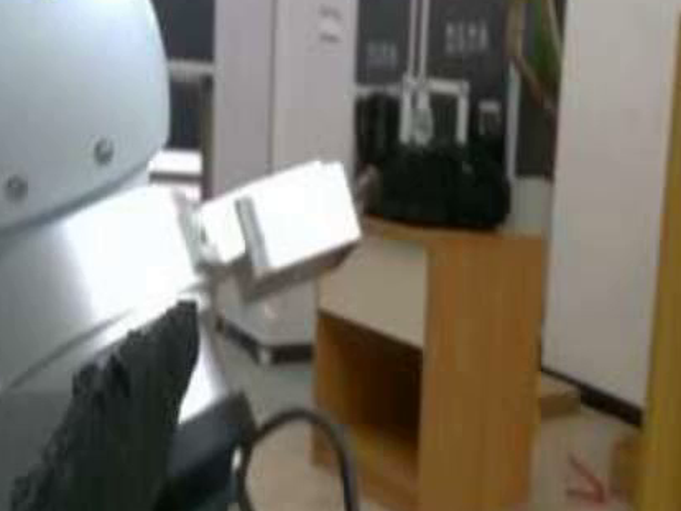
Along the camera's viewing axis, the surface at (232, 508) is 0.3 meters out.
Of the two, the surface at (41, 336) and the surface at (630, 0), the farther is the surface at (630, 0).
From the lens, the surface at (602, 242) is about 2.1 meters away.
